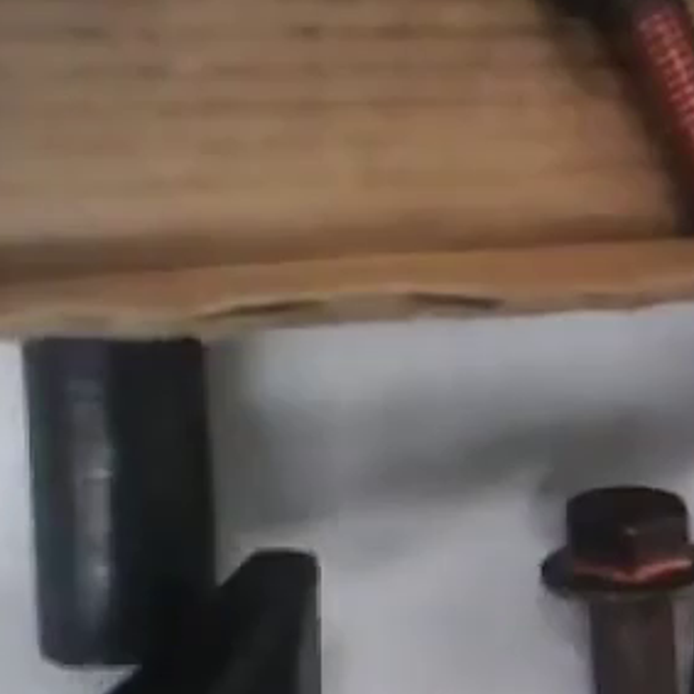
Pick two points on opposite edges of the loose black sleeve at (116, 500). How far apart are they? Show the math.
Actual span ≈ 1.7 cm
Endpoints: (32, 505), (211, 495)
Span in the image = √((211 - 32)² + (505 - 495)²) = 179 px
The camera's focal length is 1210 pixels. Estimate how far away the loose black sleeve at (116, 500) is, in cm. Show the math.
Depth = focal length · actual span / span in the image = 1210 · 1.7 / 179 = 11.5 cm
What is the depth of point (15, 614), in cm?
13.1
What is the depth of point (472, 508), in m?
0.145
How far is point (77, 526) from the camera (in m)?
0.119
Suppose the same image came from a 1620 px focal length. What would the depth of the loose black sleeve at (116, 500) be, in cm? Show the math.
Depth = focal length · actual span / span in the image = 1620 · 1.7 / 179 = 15.4 cm
